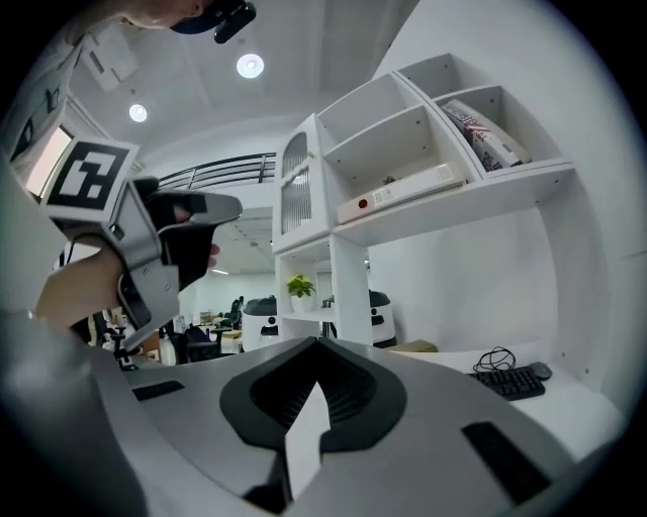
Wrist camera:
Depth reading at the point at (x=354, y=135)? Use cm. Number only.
43.0
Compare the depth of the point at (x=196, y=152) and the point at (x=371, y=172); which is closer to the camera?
point at (x=371, y=172)
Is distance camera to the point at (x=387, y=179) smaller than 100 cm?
Yes
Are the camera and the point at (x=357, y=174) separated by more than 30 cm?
Yes
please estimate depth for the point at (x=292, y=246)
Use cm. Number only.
56.1
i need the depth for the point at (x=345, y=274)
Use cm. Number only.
46.4
